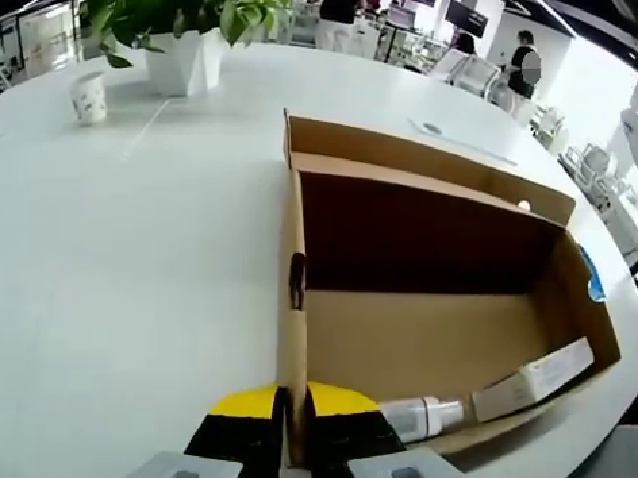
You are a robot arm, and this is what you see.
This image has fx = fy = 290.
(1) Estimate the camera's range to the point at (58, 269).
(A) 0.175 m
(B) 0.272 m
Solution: A
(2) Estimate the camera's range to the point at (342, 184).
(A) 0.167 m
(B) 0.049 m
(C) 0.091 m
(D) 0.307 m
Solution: A
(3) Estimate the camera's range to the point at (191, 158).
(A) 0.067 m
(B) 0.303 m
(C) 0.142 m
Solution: B
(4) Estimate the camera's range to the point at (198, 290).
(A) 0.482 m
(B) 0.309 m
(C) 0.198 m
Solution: C
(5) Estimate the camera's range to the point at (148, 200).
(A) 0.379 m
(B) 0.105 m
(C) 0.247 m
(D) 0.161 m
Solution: C
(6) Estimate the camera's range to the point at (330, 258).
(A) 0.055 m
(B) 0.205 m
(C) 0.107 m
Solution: B
